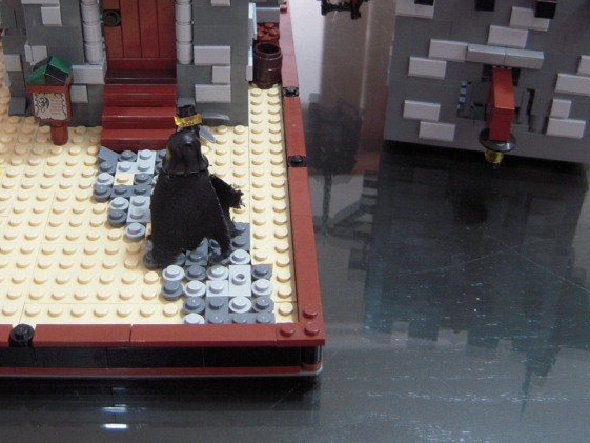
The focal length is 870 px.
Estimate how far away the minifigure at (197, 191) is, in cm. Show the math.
Endpoints: (194, 106), (152, 266)
True span: about 6.1 cm
Apparent span = sqrt((194 - 152)^2 + (266 - 106)^2) = 165 px
Depth = focal length * true span / apparent span = 870 * 6.1 / 165 = 32.2 cm
